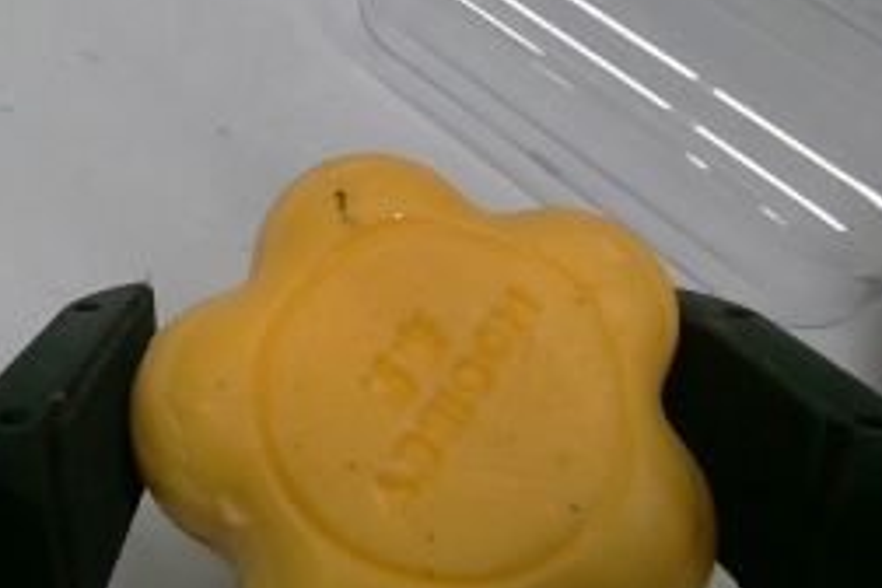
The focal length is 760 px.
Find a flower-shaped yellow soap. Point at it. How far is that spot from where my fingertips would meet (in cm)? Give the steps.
Where the fingertips would meet: at (394, 352), depth ≈ 11.2 cm
Flower-shaped yellow soap: at (404, 439), depth ≈ 7.1 cm
Ahead = object depth - fingertip depth = 7.1 - 11.2 = -4.1 cm
Right of the fingertips ≈ -0.2 cm
Down from the fingertips ≈ 0.6 cm
Distance = √(ahead² + right² + down²) = √((-4.1)² + (-0.2)² + 0.6²) = 4.1 cm
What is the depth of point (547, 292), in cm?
7.4
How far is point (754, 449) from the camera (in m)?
0.076
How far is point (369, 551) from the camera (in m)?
0.068
